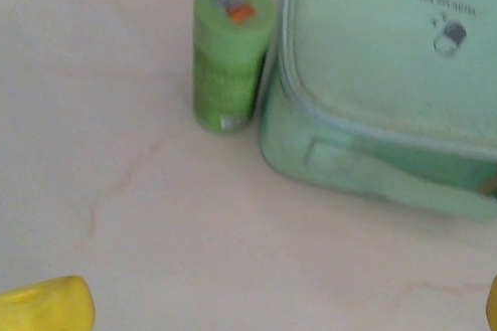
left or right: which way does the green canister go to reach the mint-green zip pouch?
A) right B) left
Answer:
A) right
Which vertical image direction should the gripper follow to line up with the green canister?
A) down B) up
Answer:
B) up
